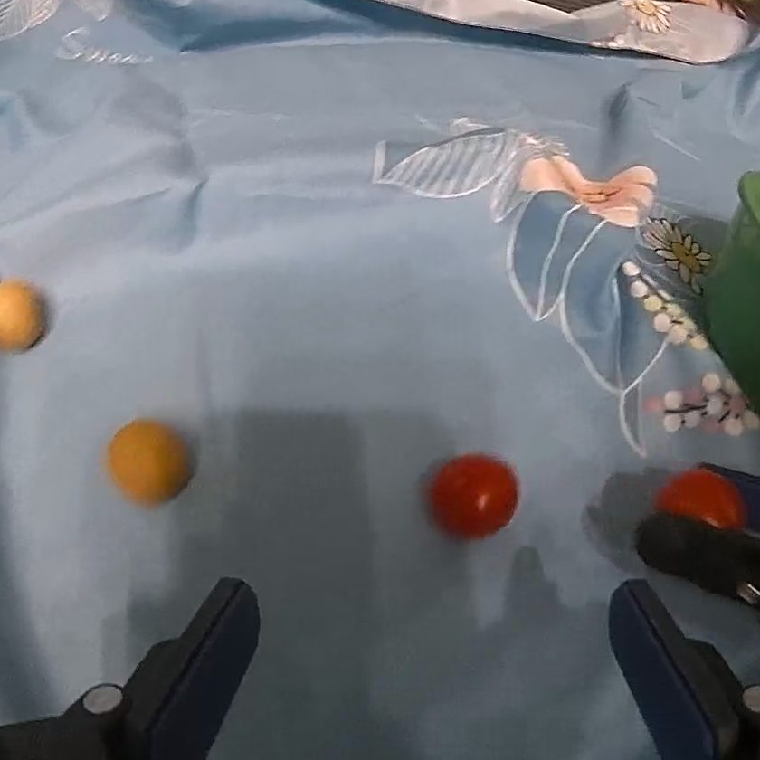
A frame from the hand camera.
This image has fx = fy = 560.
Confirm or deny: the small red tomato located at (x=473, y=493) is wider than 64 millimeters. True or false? False
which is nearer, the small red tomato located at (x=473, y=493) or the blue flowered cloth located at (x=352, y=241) The small red tomato
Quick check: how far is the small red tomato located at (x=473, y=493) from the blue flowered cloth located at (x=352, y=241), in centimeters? 13.6 centimeters
